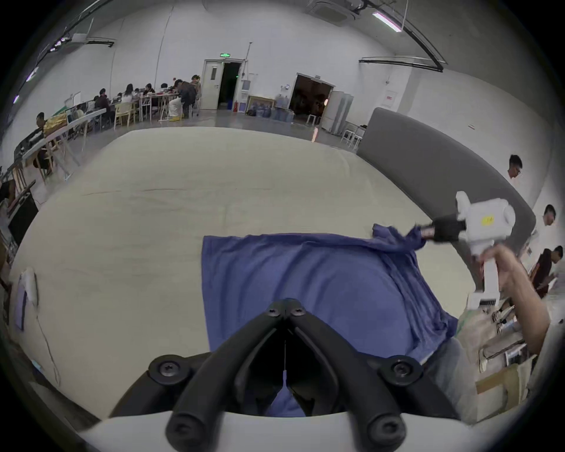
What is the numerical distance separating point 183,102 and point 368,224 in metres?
4.908

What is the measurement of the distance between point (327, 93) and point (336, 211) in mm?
7903

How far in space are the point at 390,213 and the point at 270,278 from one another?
2.019 ft

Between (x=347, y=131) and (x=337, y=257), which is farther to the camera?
(x=347, y=131)

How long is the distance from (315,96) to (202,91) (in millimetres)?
4635

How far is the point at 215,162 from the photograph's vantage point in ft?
1.942

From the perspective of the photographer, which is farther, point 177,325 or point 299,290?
point 299,290

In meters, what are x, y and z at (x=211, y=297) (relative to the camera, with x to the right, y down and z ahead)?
(-0.116, 0.115, 0.242)

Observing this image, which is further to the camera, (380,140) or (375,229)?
(380,140)

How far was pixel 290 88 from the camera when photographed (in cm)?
512.6

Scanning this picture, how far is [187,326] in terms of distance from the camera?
197 millimetres

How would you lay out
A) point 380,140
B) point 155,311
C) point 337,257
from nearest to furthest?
point 155,311
point 337,257
point 380,140

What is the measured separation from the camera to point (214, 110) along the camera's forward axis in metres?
5.022

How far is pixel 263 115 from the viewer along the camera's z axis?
517.5 centimetres

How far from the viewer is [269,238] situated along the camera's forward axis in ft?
1.176

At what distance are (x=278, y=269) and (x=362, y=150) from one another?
57.27 inches

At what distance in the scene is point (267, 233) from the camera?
1.252ft

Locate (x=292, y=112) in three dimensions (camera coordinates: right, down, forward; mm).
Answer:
(336, -4149, 5175)

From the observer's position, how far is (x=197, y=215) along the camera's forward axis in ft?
1.206

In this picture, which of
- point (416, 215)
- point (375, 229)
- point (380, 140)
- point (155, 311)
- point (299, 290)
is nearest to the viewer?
point (155, 311)

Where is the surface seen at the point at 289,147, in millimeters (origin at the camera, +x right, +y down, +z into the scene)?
(40, -475, 941)

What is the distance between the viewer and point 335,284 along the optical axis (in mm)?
311

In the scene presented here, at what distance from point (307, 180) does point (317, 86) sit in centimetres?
754.7
